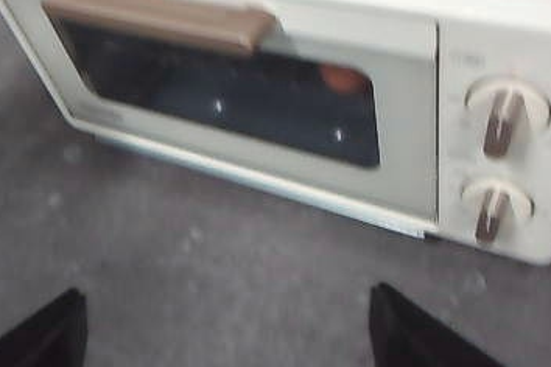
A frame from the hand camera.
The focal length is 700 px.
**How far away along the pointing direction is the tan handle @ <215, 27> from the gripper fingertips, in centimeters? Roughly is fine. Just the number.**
23

